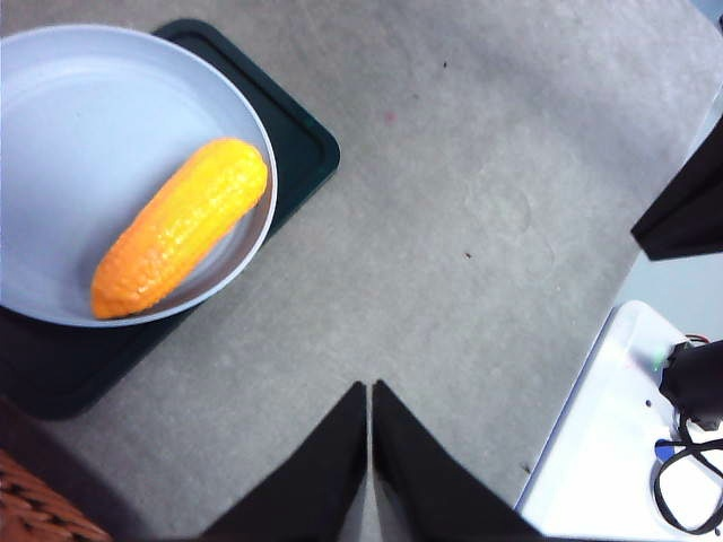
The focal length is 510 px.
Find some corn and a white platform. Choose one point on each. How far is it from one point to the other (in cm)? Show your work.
Corn: at (180, 227), depth ≈ 29.2 cm
White platform: at (610, 442), depth ≈ 39.8 cm
Offset across the image ≈ 33.3 cm
Depth offset = 39.8 − 29.2 = 10.6 cm
Total distance = √(offset across the image² + depth offset²) = √(33.3² + 10.6²) = 34.9 cm
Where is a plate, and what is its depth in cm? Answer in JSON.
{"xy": [78, 136], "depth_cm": 33.6}
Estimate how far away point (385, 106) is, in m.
0.443
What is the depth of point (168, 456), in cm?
29.8
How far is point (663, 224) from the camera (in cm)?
20.4
